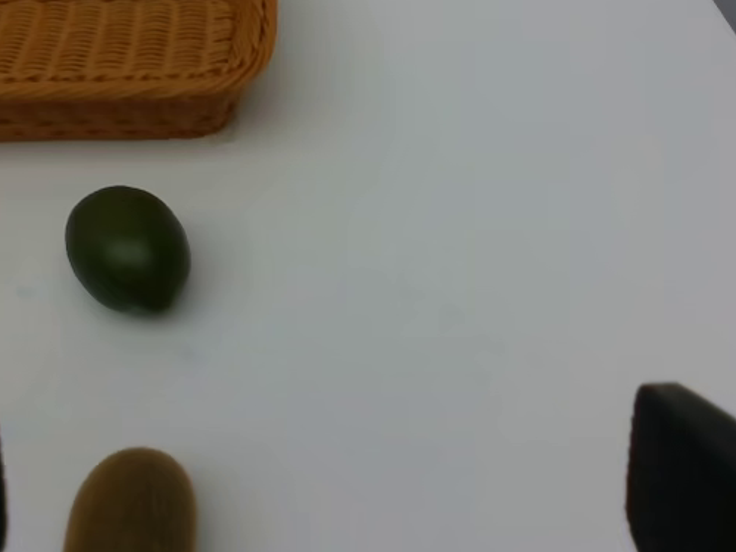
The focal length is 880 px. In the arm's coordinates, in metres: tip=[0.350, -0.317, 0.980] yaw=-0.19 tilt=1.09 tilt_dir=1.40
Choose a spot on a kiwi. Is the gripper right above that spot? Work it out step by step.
Kiwi: at (131, 508)
Spot straight below the gripper: below the picture
Gap right in the picture: about -0.074 m
Gap up in the picture: about 0.082 m
Picture right, in the arm's axes = (cos(yaw), sin(yaw)) = (cos(-0.19), sin(-0.19)) = (0.982, -0.189)
Picture up, in the arm's axes = (-sin(yaw), cos(yaw)) = (0.189, 0.982)
Move = gap right * picture right + gap up * picture up = -0.074 * (0.982, -0.189) + 0.082 * (0.189, 0.982) = (-0.057, 0.095) m
New position = tip + move = (0.350, -0.317) + (-0.057, 0.095) = (0.293, -0.222) m
Length of the move = sqrt((-0.057)^2 + 0.095^2) = 0.111 m
Lined up (within 0.02 m)? 0.111 >= 0.02, so no
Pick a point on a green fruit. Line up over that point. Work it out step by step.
Green fruit: at (124, 248)
Spot straight below the gripper: below the picture
Gap right in the picture: about -0.091 m
Gap up in the picture: about 0.210 m
Picture right, in the arm's axes = (cos(yaw), sin(yaw)) = (cos(-0.19), sin(-0.19)) = (0.982, -0.189)
Picture up, in the arm's axes = (-sin(yaw), cos(yaw)) = (0.189, 0.982)
Move = gap right * picture right + gap up * picture up = -0.091 * (0.982, -0.189) + 0.210 * (0.189, 0.982) = (-0.050, 0.223) m
New position = tip + move = (0.350, -0.317) + (-0.050, 0.223) = (0.300, -0.094) m
Length of the move = sqrt((-0.050)^2 + 0.223^2) = 0.229 m
Lined up before the move (within 0.02 m)? 0.229 >= 0.02, so no
